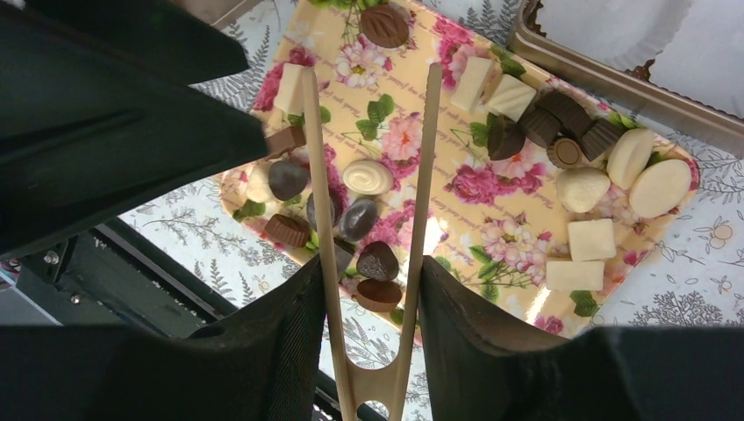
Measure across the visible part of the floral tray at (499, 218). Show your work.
Physical size ≈ 29.5 cm
Edges: (272, 68), (635, 264)
Size in pixels = √((635 - 272)² + (264 - 68)²) = 413 px
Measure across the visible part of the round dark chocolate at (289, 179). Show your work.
Physical size ≈ 2.8 cm
Edges: (289, 162), (289, 198)
Size in pixels = 198 - 162 = 36 px
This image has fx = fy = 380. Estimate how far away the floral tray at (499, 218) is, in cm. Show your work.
Depth = focal length · physical size / size in pixels = 380 · 29.5 / 413 = 27.1 cm
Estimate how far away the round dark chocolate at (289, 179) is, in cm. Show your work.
Depth = focal length · physical size / size in pixels = 380 · 2.8 / 36 = 29.6 cm
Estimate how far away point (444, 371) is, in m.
0.09
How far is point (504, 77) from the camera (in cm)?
24.8
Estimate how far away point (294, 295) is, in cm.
9.8
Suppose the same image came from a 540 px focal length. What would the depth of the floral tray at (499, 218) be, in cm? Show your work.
Depth = focal length · physical size / size in pixels = 540 · 29.5 / 413 = 38.6 cm
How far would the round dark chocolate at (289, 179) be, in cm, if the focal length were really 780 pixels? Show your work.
Depth = focal length · physical size / size in pixels = 780 · 2.8 / 36 = 60.7 cm
